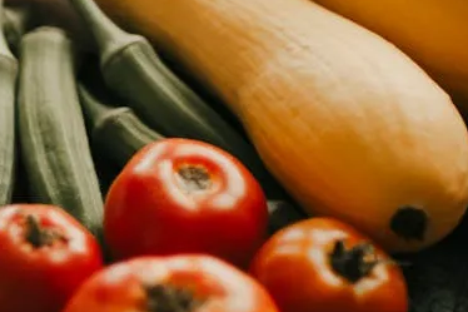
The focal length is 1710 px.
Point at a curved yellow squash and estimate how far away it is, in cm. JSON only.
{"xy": [275, 72], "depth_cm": 58.6}
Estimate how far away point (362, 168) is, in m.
0.547
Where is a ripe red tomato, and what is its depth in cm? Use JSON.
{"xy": [334, 297], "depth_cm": 51.2}
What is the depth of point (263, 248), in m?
0.534
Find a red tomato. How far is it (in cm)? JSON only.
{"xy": [185, 204], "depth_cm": 53.1}
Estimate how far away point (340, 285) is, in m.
0.514
